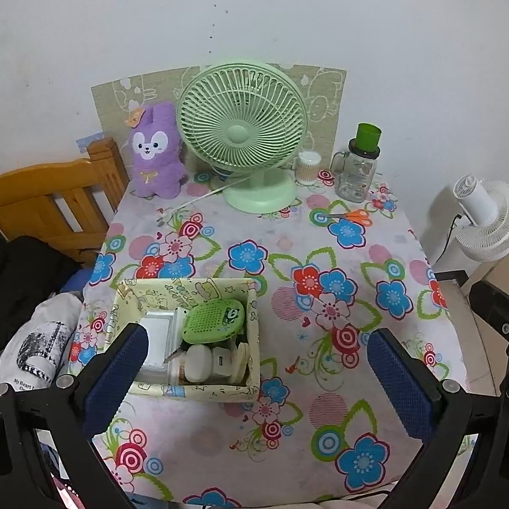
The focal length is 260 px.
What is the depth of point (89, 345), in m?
0.377
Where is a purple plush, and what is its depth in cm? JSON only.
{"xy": [156, 152], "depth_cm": 53.0}
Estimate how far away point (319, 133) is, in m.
0.612
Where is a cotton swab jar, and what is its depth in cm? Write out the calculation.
Pixel: (309, 167)
Opposite edges: (304, 185), (309, 150)
Apparent span = √((309 − 304)² + (185 − 150)²) = 35 px
Real span ≈ 8.7 cm
Depth = focal length × real span / apparent span = 260 × 8.7 / 35 = 64.6 cm
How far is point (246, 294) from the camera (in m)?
0.376
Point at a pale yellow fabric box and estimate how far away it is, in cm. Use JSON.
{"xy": [253, 328], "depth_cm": 31.4}
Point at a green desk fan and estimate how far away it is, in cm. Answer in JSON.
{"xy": [244, 130], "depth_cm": 37.9}
